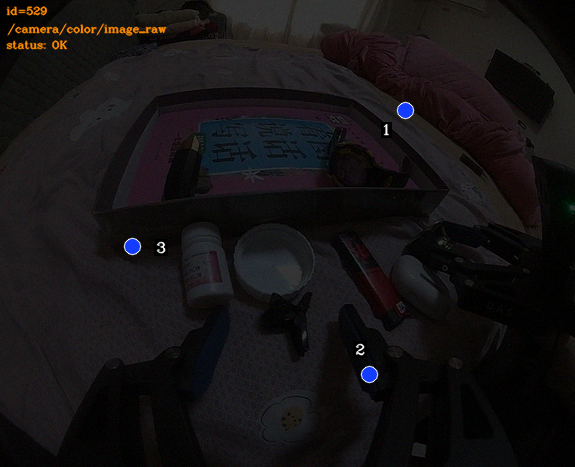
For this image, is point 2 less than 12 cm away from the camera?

Yes.

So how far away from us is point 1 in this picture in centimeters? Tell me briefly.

Its depth is about 51.9 cm.

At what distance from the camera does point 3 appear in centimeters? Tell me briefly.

Approximately 12.1 cm.

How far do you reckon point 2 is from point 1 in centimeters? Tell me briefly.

About 75.4 cm, straight-line.

